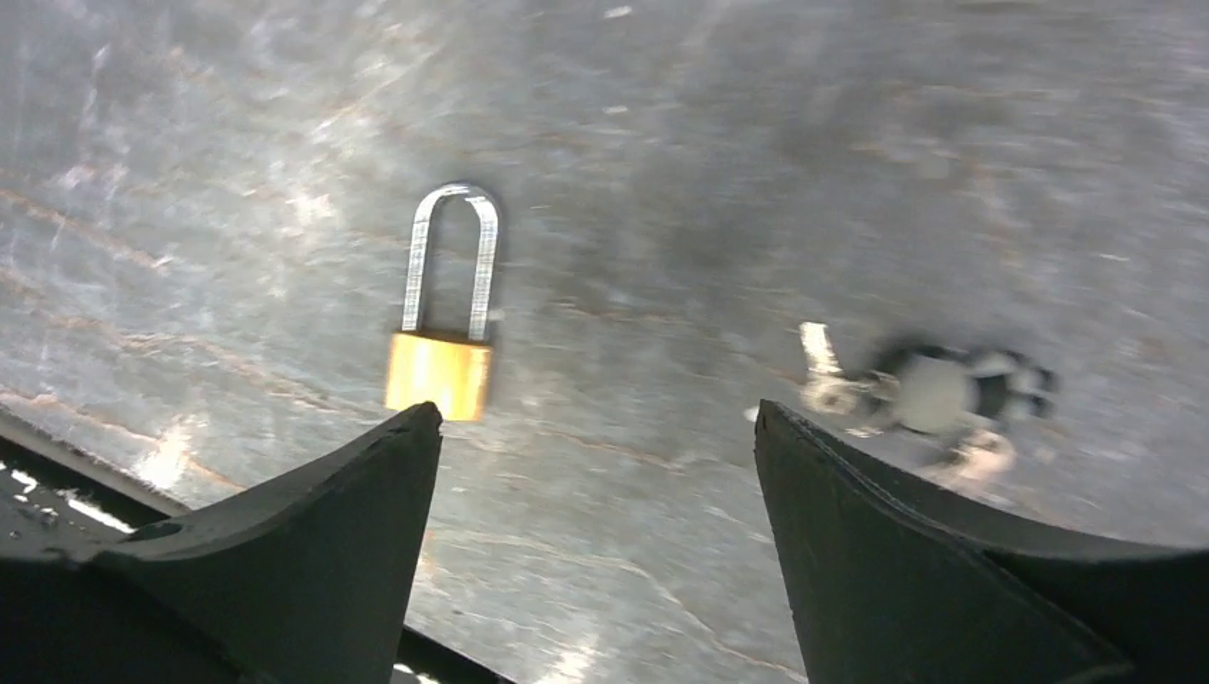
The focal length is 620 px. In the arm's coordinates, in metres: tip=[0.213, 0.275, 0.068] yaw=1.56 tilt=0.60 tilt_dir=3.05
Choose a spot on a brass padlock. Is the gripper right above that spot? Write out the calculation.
Brass padlock: pixel (438, 362)
Spot straight below the gripper: (588, 347)
Offset right in the picture ≈ -0.047 m
Offset up in the picture ≈ -0.001 m
Picture right, in the arm's axes = (cos(yaw), sin(yaw)) = (cos(1.56), sin(1.56)) = (0.011, 1.000)
Picture up, in the arm's axes = (-sin(yaw), cos(yaw)) = (-1.000, 0.011)
Move = offset right × picture right + offset up × picture up = -0.047 × (0.011, 1.000) + (-0.001) × (-1.000, 0.011) = (0.000, -0.047) m
Target = tip + move = (0.213, 0.275) + (0.000, -0.047) = (0.213, 0.228) m
Length of the move = √(0.000² + (-0.047)²) = 0.047 m
Lined up (within 0.02 m)? 0.047 ≥ 0.02, so no
